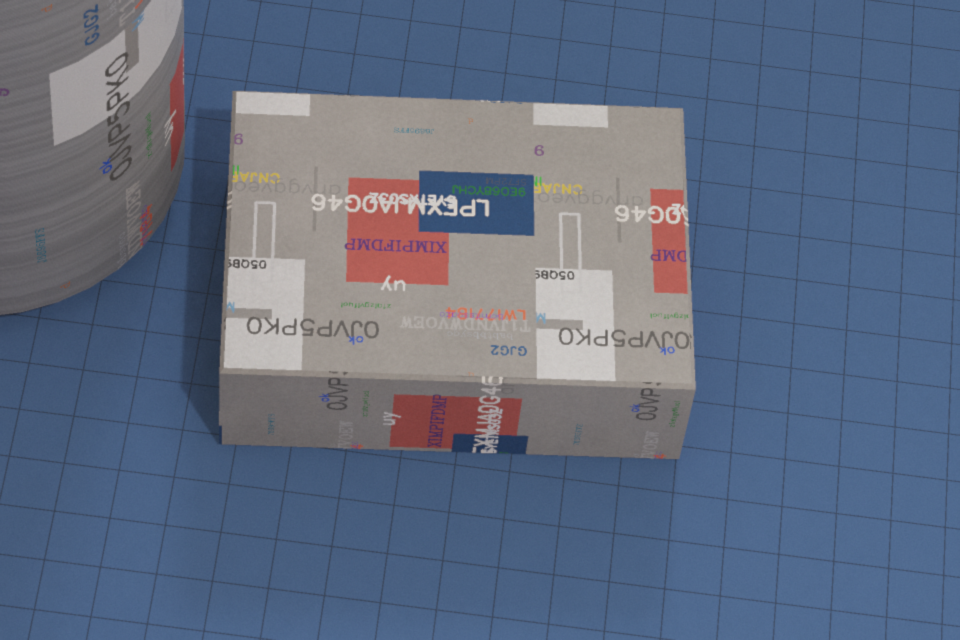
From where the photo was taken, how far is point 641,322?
615 millimetres

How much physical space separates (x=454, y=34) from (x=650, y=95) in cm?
4.3

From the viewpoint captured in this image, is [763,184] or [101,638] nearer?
[101,638]

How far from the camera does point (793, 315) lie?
65.1 centimetres

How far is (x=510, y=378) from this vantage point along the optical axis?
60.7 cm

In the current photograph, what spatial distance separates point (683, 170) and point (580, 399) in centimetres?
5.3

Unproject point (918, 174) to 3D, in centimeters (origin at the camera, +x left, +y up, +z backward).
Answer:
(-8.9, 3.0, -67.2)

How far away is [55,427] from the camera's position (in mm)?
626

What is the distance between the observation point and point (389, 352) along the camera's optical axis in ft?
1.994

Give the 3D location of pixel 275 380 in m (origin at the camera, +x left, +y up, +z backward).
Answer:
(0.038, -0.011, -0.606)

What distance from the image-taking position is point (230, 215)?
2.040ft

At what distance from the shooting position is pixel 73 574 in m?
0.609

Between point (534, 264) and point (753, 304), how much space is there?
5.4 centimetres

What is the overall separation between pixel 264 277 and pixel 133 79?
4.6 centimetres

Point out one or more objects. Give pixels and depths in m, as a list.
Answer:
- box [456, 277]: 0.618 m

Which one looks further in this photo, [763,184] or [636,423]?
[763,184]

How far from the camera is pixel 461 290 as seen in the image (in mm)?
616
